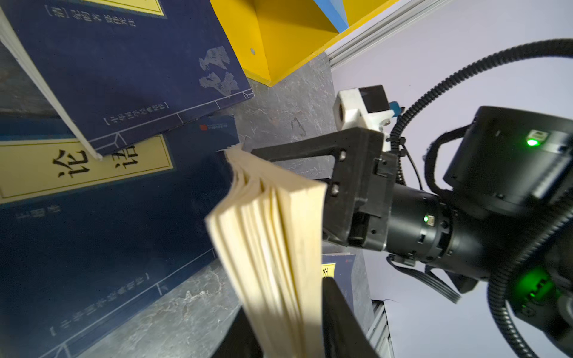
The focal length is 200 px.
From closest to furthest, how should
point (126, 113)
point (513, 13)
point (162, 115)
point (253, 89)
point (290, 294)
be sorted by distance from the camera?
point (290, 294), point (126, 113), point (162, 115), point (253, 89), point (513, 13)

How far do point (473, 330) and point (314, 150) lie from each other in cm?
61.7

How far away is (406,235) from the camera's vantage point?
150 mm

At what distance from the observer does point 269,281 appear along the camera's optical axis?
0.063 meters

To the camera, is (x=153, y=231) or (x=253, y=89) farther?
(x=253, y=89)

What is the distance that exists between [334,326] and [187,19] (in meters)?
0.263

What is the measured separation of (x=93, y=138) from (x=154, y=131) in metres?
0.037

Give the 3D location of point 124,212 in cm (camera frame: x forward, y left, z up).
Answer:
(14.6, 12.0, -2.5)

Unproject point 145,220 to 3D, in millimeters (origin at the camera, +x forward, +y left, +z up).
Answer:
(154, 111, -32)

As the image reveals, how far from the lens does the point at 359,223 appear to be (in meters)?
0.135

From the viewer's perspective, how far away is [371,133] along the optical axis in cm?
12.4

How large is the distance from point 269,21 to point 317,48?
10.1 centimetres

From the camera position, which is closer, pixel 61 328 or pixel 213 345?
pixel 61 328

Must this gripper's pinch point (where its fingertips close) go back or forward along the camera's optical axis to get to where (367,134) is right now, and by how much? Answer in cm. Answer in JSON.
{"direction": "forward", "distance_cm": 2.9}

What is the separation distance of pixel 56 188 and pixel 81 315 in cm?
7.4

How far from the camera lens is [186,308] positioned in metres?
0.173

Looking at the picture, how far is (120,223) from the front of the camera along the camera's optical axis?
0.468 ft

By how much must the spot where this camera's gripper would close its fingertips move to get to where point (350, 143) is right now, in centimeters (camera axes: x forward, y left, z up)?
(3.1, -3.8, 7.0)

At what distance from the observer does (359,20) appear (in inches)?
9.61

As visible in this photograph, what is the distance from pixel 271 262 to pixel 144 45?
194mm

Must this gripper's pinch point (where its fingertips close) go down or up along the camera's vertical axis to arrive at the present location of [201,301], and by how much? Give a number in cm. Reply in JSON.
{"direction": "down", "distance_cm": 5.6}

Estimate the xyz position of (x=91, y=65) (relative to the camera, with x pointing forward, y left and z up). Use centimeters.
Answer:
(13.3, 13.1, 6.8)

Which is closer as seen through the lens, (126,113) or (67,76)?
(67,76)

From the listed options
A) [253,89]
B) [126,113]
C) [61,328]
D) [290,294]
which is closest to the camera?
[290,294]

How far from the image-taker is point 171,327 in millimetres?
162

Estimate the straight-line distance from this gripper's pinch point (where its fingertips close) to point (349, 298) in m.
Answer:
0.355

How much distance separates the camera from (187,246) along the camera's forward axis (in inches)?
6.90
